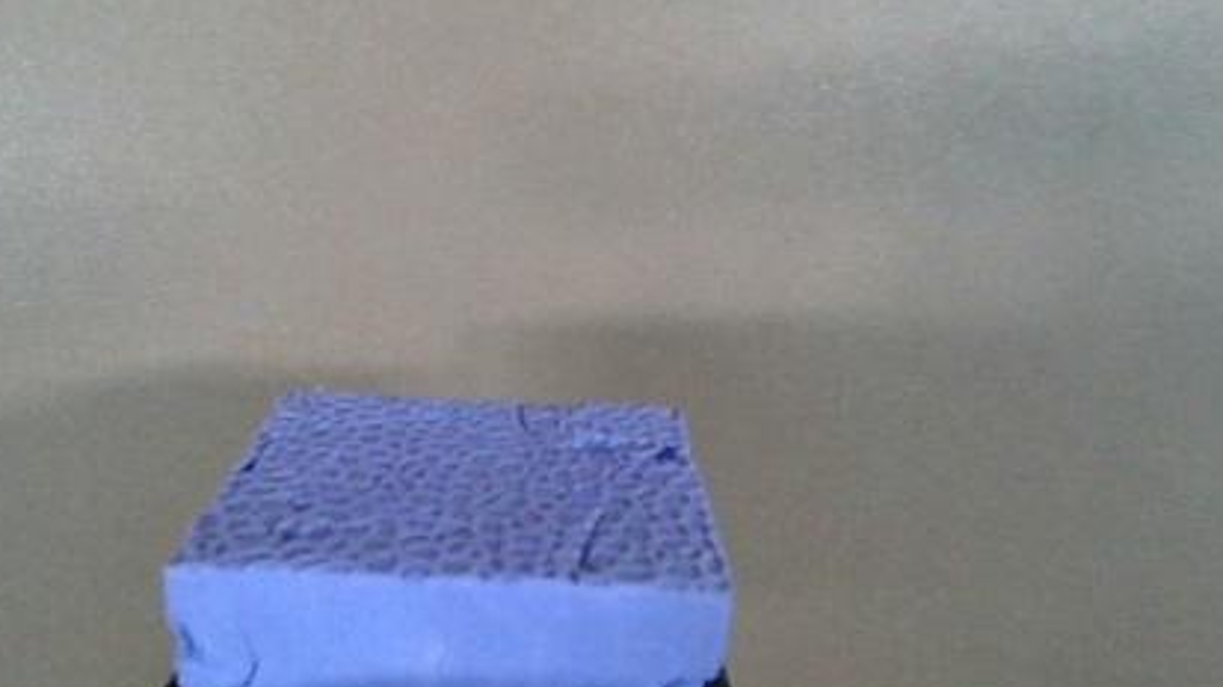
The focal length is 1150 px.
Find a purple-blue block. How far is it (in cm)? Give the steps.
Position in the image: (448, 611)
Endpoints: (179, 678), (712, 678)
Apparent size = 712 - 179 = 533 px
Actual size: about 5.7 cm
Depth = focal length * actual size / apparent size = 1150 * 5.7 / 533 = 12.3 cm
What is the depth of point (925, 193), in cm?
26.4
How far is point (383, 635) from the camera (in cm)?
12.0
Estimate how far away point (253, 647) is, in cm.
12.2
